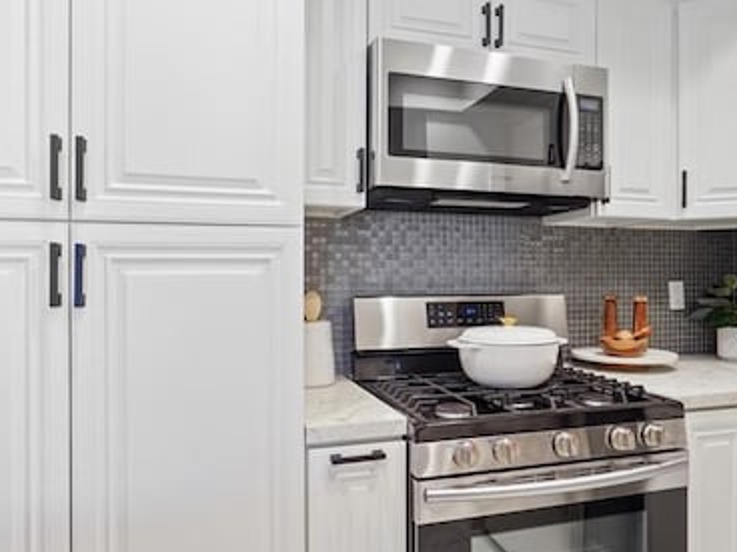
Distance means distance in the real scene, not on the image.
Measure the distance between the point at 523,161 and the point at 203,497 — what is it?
129cm

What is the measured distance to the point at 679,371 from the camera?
7.31 ft

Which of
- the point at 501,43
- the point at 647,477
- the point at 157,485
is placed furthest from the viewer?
the point at 501,43

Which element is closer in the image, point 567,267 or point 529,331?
point 529,331

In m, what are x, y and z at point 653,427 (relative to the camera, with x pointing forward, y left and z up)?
(1.68, -0.76, -0.40)

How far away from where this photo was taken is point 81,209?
1327 millimetres

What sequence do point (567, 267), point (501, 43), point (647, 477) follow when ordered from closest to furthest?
point (647, 477) < point (501, 43) < point (567, 267)

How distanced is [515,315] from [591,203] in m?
0.48

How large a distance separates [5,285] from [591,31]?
1.88 m

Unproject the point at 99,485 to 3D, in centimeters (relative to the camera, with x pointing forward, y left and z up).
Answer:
(133, 54, -42)

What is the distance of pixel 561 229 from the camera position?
2463 mm

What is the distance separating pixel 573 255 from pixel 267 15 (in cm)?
154

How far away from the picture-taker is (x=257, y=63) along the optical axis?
145cm

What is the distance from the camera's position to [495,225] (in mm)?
2377

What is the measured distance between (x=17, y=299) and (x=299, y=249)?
0.56m

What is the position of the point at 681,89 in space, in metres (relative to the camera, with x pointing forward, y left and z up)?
(2.23, -1.11, 0.66)

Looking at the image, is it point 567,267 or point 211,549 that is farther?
point 567,267

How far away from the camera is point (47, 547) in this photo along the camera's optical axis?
4.25 feet

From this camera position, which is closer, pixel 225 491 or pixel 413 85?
pixel 225 491

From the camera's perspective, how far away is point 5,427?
50.2 inches

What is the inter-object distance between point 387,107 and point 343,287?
2.09 feet

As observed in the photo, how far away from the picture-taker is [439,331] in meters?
2.20

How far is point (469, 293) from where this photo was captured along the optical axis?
2.32 meters
